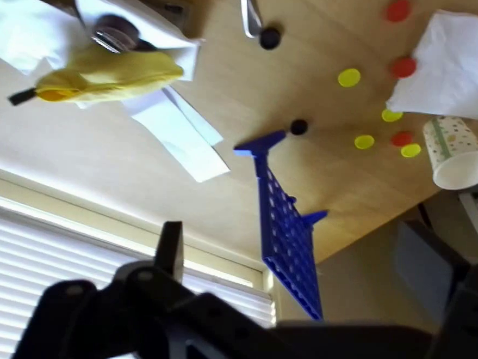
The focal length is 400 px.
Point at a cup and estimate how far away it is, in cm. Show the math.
Position in the image: (457, 148)
Endpoints: (453, 117), (469, 187)
Apparent size = √((469 - 453)² + (187 - 117)²) = 72 px
Actual size ≈ 11.7 cm
Distance from the camera = focal length × actual size / apparent size = 400 × 11.7 / 72 = 65.0 cm
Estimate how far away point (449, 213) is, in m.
1.304
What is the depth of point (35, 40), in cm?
55.4
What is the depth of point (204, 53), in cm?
60.1
